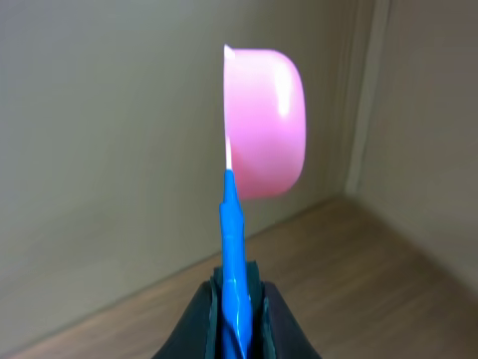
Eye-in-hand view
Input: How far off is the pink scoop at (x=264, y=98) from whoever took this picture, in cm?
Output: 13.3 cm
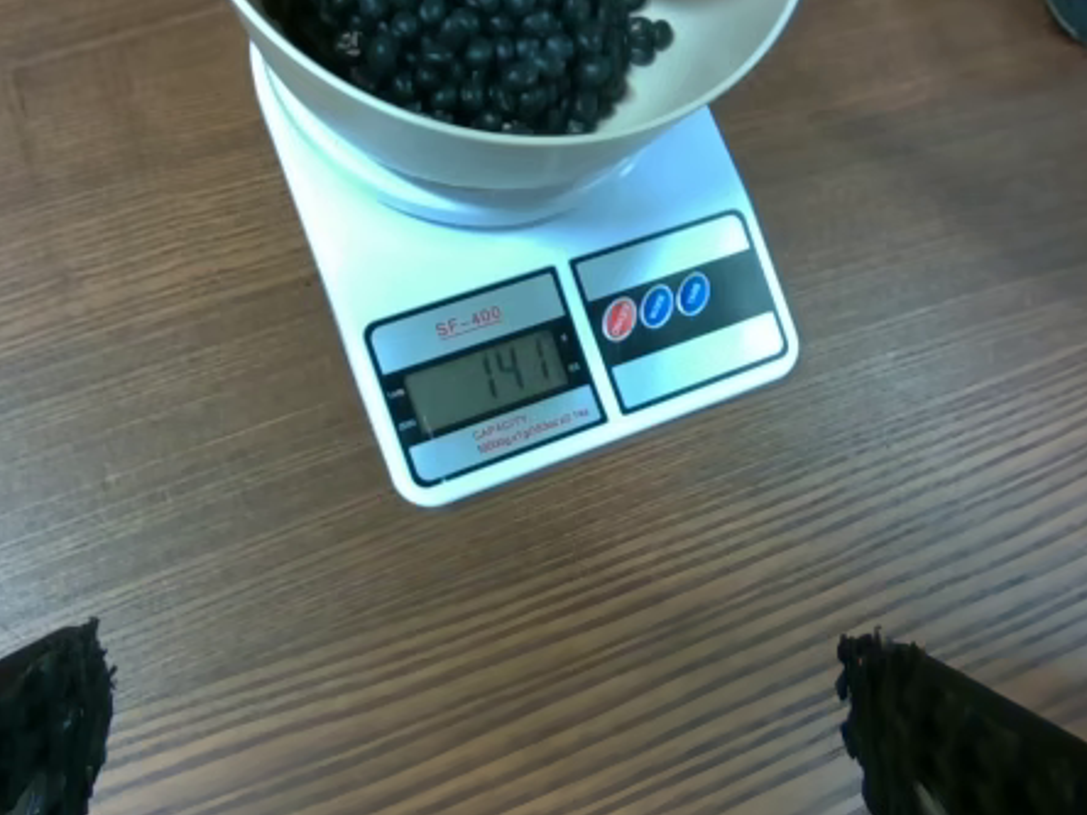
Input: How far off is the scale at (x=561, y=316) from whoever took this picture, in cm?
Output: 26.7 cm
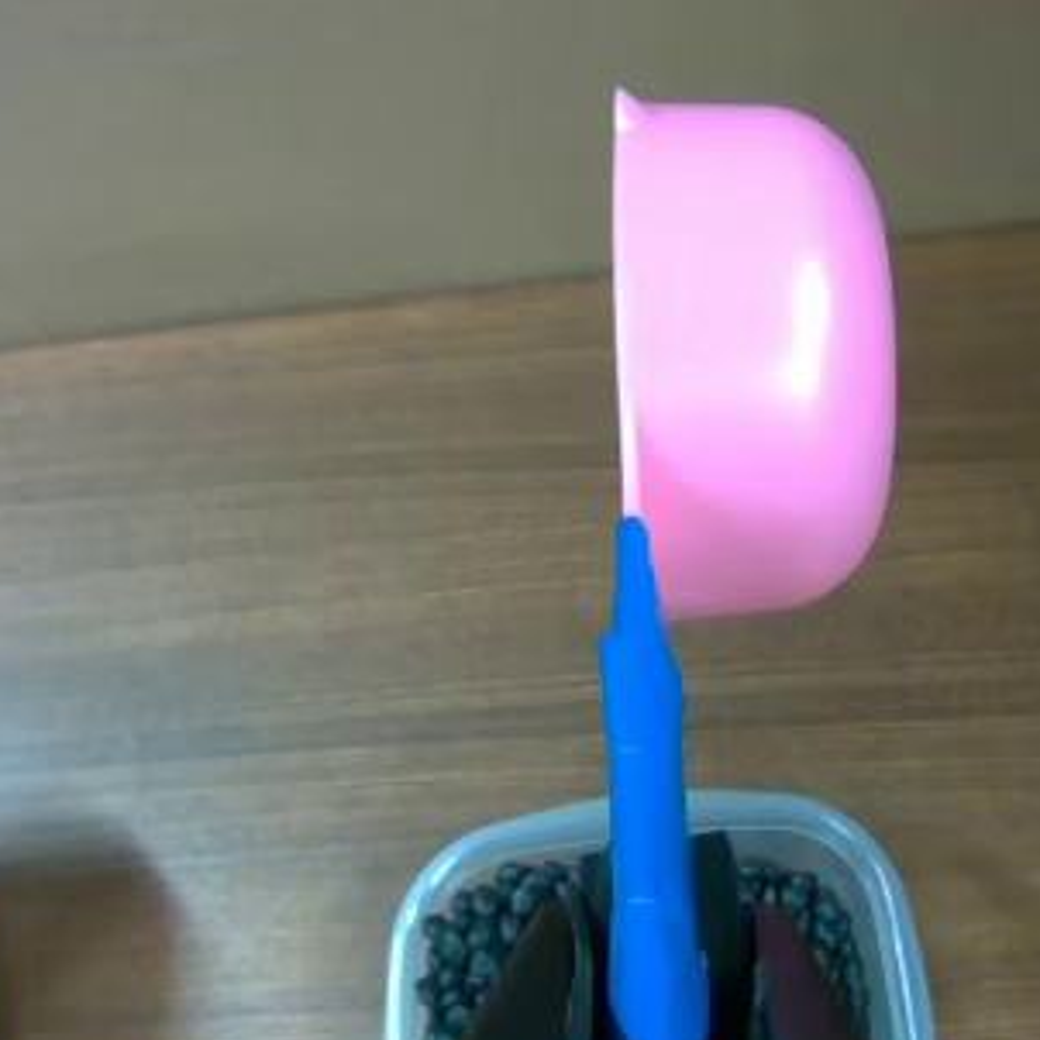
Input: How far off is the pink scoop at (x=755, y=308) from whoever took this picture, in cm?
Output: 12.9 cm
